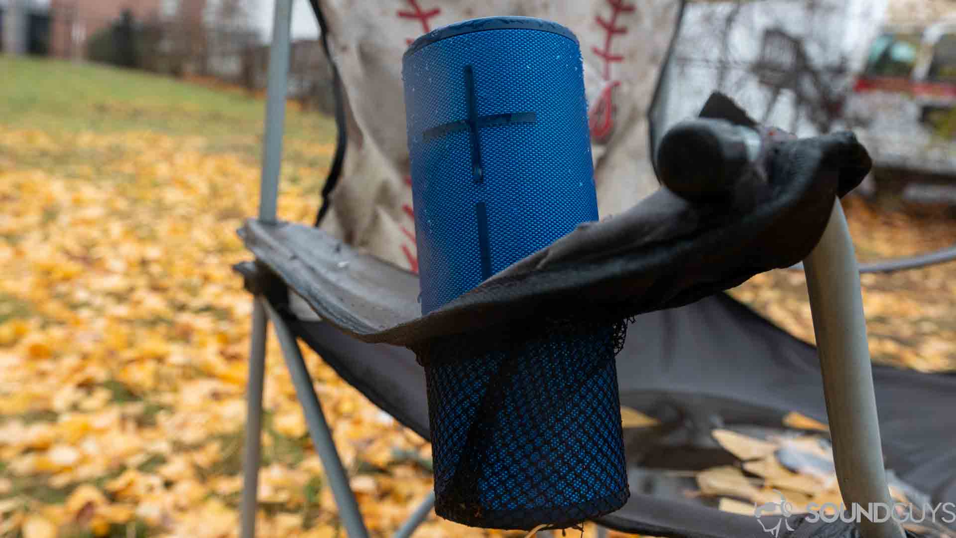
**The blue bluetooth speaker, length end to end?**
0.198 m

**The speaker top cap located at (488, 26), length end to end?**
0.064 m

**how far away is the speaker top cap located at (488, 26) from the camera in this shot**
0.436 m

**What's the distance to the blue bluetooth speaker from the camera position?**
0.440 m

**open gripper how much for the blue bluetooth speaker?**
0.080 m

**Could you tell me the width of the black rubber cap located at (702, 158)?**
0.028 m

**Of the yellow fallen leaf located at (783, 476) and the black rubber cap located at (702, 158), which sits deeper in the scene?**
The yellow fallen leaf

